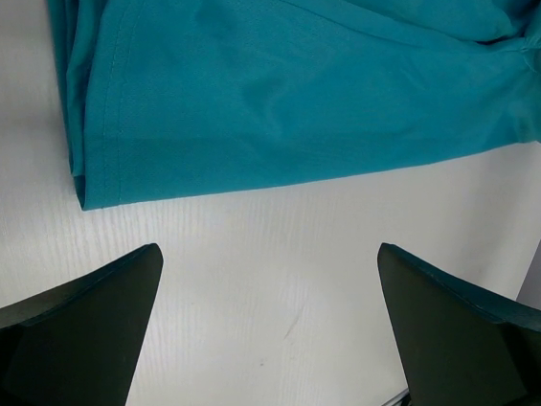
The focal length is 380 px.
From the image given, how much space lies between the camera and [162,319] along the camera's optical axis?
0.264 m

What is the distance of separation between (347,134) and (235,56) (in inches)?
4.55

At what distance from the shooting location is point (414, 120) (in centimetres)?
32.6

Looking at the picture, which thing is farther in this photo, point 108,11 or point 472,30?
point 472,30

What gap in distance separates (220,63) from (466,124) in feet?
0.934

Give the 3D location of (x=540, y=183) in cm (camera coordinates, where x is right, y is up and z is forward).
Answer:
(42.9, 3.1, 58.8)

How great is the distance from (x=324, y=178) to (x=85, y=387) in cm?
23.0

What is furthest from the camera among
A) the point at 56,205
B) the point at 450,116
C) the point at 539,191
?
the point at 539,191

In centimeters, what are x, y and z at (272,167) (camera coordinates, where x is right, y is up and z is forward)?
(0.1, 2.5, 25.9)

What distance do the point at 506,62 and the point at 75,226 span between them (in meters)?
0.407

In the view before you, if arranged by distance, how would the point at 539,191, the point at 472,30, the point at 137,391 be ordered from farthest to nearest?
the point at 539,191 > the point at 472,30 > the point at 137,391

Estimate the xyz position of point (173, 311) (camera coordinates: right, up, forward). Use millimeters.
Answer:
(-69, -78, 267)

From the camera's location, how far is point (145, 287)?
132 mm

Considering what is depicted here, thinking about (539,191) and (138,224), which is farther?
(539,191)

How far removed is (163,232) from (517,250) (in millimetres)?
648

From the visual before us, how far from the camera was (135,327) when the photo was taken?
0.402ft

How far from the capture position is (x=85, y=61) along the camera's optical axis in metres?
0.167

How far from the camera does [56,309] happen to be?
0.269ft

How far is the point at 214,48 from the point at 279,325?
0.242 m

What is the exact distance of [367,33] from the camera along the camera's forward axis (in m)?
0.256

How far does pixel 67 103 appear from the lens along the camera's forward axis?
174mm

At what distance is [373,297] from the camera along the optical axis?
41.7cm

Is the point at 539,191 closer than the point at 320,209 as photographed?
No
